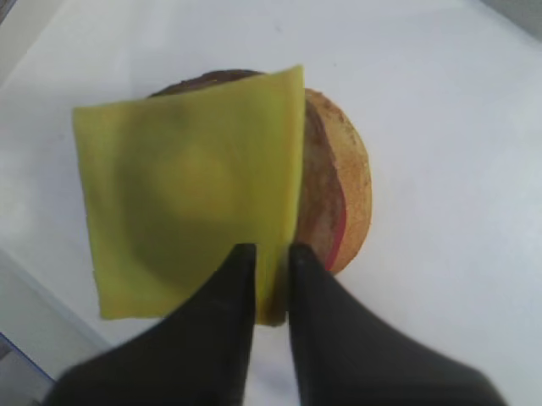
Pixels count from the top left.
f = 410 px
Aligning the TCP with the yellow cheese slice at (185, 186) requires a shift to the left.
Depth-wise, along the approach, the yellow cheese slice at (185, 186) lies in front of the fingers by 0.030 m.
